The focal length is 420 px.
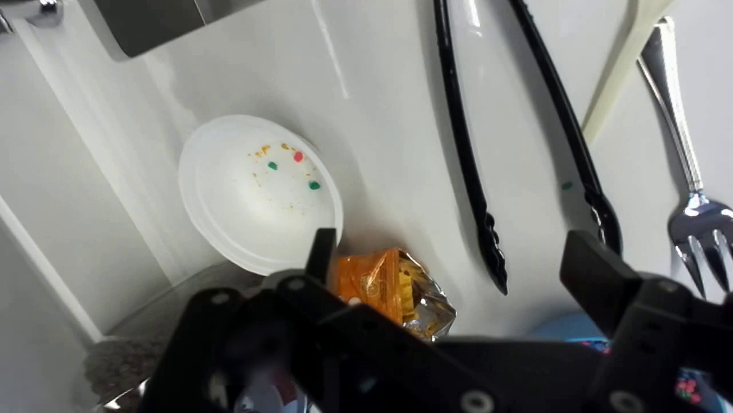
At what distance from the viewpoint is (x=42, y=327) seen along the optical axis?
40.8cm

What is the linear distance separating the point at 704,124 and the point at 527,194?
124 millimetres

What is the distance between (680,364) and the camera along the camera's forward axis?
82mm

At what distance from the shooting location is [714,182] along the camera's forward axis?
11.98 inches

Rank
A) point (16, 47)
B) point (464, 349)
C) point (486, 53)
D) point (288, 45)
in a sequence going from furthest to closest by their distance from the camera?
point (16, 47) → point (288, 45) → point (486, 53) → point (464, 349)

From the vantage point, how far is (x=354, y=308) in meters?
0.10

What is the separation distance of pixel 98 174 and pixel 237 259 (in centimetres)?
20.6

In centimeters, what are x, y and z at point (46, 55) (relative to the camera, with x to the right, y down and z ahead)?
(-32.2, -15.2, 41.9)

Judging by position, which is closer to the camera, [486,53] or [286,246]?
[486,53]

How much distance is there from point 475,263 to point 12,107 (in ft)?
1.51

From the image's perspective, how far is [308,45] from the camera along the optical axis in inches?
13.47

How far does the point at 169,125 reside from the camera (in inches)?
16.54

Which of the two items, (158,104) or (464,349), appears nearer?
(464,349)

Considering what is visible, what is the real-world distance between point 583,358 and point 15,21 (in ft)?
1.75

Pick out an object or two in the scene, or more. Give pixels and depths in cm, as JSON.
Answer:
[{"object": "white bowl", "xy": [228, 190], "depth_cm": 41.1}, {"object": "orange snack bag", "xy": [370, 280], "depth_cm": 34.4}, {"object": "fork", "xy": [681, 126], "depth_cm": 29.2}]

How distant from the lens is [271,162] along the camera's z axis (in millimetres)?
403

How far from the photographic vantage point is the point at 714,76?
0.28 m

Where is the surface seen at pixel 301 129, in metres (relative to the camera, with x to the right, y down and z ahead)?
(-0.062, -0.071, 0.380)
